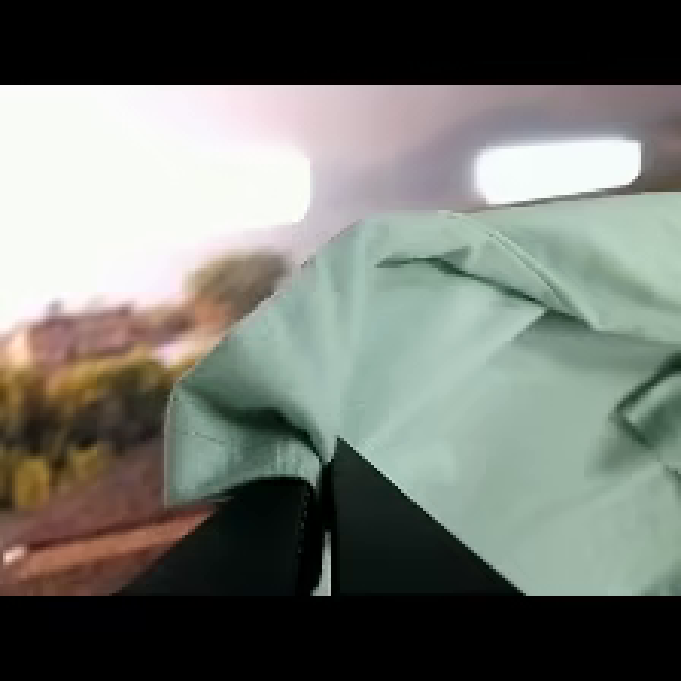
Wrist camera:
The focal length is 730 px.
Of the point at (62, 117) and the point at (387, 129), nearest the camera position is the point at (62, 117).
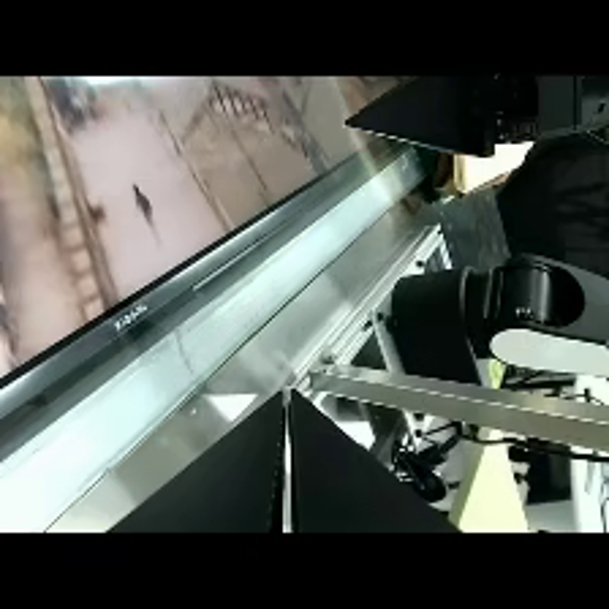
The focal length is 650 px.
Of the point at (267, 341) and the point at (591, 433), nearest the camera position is the point at (591, 433).
